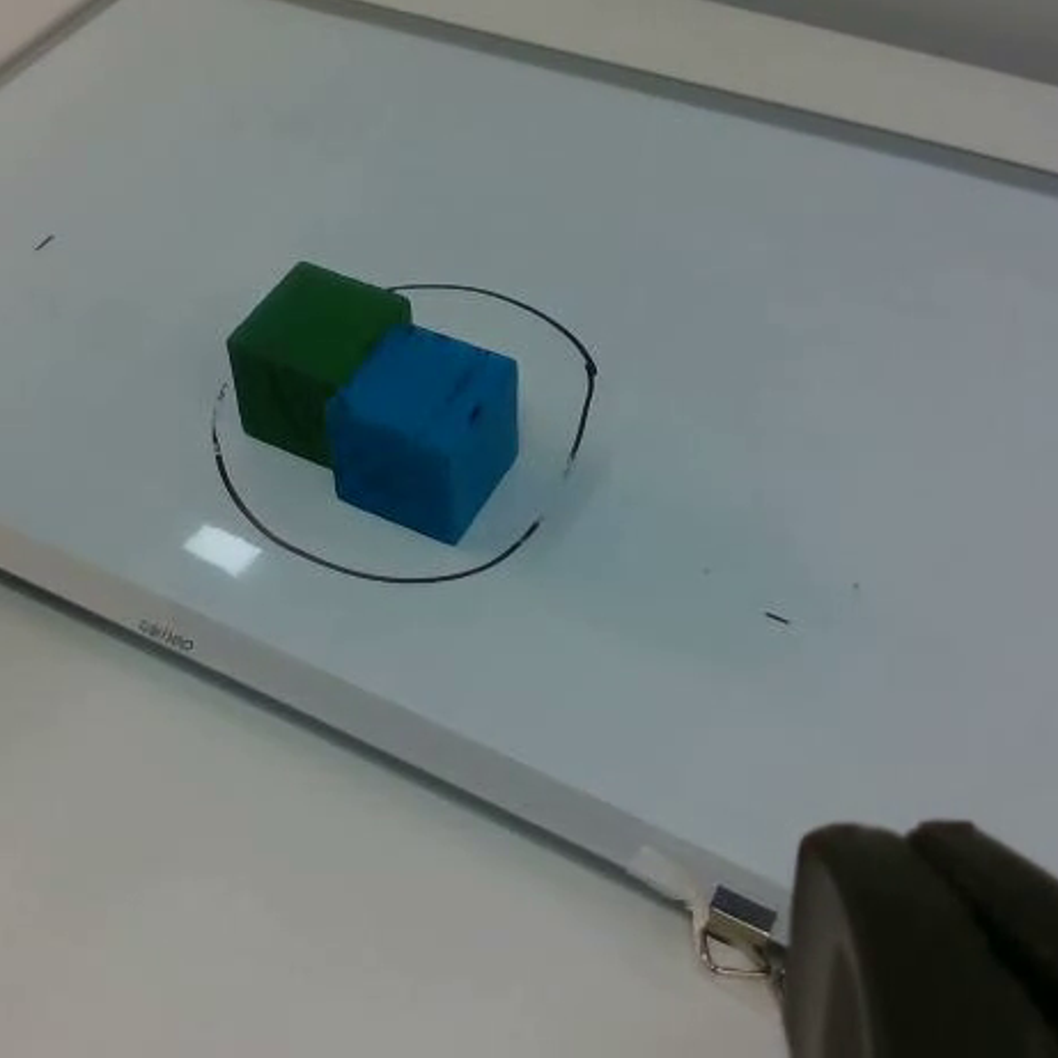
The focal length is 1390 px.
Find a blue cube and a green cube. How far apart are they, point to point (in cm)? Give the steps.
Blue cube: pixel (421, 425), depth ≈ 46.4 cm
Green cube: pixel (304, 340), depth ≈ 49.7 cm
Gap in the image plane ≈ 5.2 cm
Depth gap = 49.7 − 46.4 = 3.3 cm
Total distance = √(gap in the image plane² + depth gap²) = √(5.2² + 3.3²) = 6.2 cm
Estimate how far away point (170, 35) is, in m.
0.739
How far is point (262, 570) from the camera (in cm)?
49.6
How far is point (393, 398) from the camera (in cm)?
47.3
